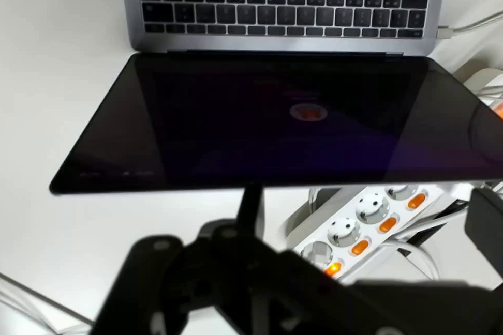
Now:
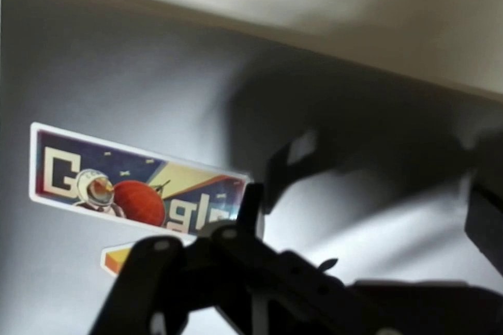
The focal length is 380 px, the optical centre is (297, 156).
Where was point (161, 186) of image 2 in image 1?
out of view
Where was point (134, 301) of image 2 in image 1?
on the gripper
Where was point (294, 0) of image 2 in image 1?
out of view
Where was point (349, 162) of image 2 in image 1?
out of view
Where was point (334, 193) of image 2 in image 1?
out of view
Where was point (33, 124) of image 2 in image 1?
out of view
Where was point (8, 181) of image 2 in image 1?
out of view
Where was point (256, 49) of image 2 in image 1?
out of view
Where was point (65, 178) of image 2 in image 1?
out of view
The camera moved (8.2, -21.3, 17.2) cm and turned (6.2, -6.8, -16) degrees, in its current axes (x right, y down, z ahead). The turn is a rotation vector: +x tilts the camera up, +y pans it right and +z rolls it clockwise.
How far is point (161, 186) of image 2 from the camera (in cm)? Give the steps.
In image 1: out of view, so can't triangulate
Depth ≈ 17.0 cm
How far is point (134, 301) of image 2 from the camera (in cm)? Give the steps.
In image 1: it moves with the camera, so can't triangulate
Depth ≈ 8.6 cm
